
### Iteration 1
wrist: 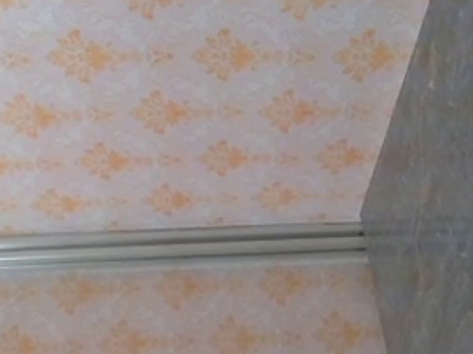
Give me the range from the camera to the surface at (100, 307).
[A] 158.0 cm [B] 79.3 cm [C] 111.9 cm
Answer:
B
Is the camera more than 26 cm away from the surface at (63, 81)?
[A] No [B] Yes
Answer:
B
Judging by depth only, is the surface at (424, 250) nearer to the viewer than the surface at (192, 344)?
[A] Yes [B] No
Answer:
A

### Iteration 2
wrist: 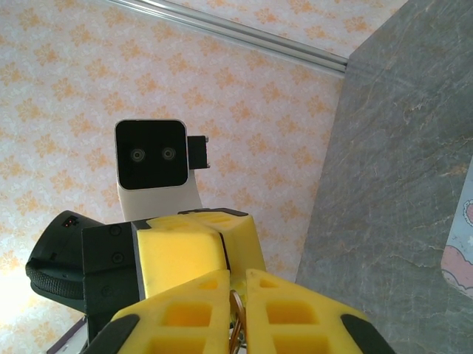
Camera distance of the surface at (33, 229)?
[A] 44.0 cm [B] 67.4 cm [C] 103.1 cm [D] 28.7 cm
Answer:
B
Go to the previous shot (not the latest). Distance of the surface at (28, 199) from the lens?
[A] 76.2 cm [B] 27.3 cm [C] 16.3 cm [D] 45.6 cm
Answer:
A
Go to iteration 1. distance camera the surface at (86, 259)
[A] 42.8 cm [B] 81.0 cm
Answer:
B

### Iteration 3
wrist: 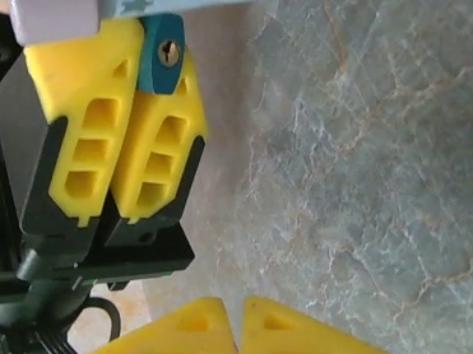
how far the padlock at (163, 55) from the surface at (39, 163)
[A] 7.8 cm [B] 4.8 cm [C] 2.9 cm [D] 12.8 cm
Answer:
B
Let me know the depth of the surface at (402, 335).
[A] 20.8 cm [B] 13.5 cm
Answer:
B
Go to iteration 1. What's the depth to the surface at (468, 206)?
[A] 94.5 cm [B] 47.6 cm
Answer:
B

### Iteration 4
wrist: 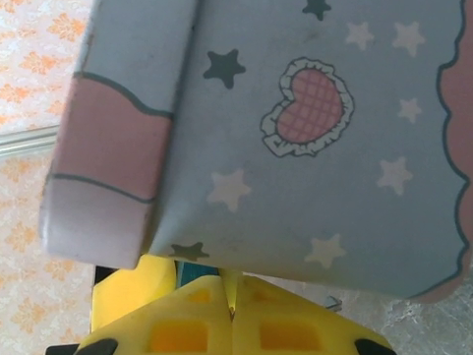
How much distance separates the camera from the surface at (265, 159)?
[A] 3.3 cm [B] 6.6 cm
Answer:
B
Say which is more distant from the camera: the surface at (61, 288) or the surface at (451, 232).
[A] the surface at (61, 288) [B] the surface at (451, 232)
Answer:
A
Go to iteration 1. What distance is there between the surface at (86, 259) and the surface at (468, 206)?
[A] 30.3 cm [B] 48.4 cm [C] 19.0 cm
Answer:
B

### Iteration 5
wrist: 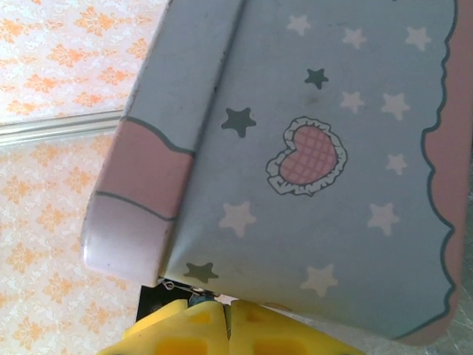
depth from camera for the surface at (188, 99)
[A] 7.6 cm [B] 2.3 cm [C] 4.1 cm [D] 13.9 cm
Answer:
A
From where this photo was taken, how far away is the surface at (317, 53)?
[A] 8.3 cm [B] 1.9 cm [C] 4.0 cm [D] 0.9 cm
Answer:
A

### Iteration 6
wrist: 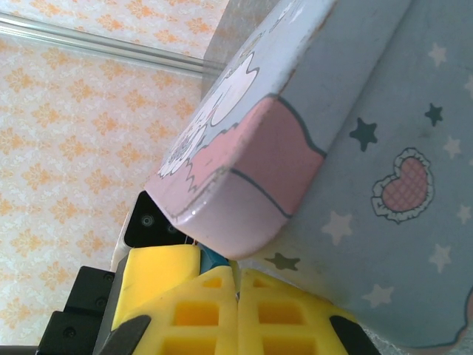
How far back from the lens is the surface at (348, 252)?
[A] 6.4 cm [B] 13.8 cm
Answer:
A
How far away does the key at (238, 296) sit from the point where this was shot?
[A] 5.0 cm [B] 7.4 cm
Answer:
B
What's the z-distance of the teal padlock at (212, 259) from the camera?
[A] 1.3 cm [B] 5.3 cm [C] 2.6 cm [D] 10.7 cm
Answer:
D
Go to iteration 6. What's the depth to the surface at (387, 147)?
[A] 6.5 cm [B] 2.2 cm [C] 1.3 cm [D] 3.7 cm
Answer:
A
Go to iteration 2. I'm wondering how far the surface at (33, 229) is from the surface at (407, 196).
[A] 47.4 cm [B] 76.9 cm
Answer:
B
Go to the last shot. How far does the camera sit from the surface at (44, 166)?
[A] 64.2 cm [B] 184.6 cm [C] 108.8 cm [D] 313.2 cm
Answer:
A
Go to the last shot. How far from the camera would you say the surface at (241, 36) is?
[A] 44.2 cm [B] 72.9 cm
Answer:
A
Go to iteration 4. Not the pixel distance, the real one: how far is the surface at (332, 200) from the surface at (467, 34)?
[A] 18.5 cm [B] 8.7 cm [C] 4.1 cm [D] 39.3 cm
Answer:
C
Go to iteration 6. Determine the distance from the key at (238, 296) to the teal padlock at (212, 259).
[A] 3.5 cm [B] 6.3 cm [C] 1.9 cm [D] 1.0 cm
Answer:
A
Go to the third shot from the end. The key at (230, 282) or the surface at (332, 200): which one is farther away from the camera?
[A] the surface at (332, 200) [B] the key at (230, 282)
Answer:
B
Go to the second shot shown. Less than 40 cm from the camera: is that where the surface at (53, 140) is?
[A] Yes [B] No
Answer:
B
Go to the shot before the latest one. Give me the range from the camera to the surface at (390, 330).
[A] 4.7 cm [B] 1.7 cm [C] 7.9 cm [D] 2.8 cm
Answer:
C
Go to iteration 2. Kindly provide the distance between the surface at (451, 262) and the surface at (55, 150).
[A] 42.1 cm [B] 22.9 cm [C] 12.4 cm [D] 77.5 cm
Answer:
D
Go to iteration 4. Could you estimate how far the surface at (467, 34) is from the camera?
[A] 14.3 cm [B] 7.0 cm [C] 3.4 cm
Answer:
B
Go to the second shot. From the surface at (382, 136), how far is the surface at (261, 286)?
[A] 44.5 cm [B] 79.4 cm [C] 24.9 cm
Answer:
A
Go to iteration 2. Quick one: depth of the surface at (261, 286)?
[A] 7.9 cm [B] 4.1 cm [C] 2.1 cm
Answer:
A
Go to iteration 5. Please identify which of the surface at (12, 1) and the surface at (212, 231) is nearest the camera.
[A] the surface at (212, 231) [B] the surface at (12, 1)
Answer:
A
